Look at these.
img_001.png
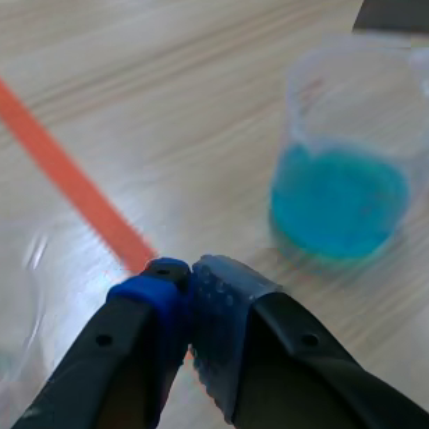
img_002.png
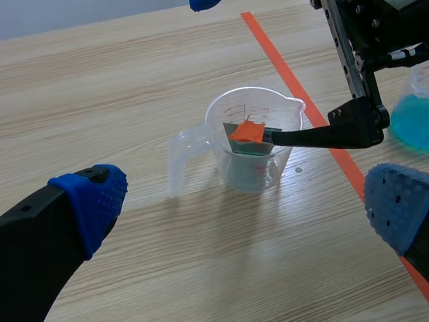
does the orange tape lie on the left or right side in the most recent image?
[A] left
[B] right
[B]

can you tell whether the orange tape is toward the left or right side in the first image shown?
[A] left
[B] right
[A]

